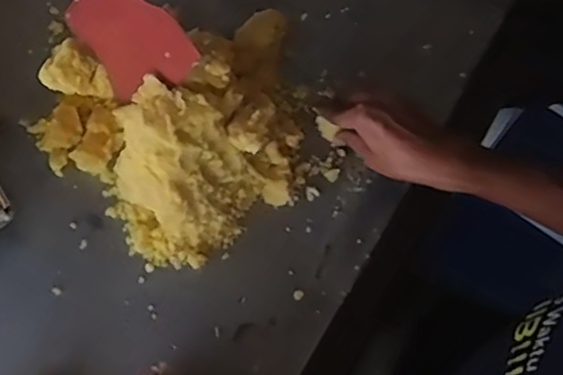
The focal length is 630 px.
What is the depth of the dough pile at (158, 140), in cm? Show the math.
Edge pixels: (30, 133), (304, 133)
Real size ≈ 26.9 cm
Size in pixels = 304 − 30 = 274 px
Distance from the camera = focal length × real size / size in pixels = 630 × 26.9 / 274 = 61.9 cm
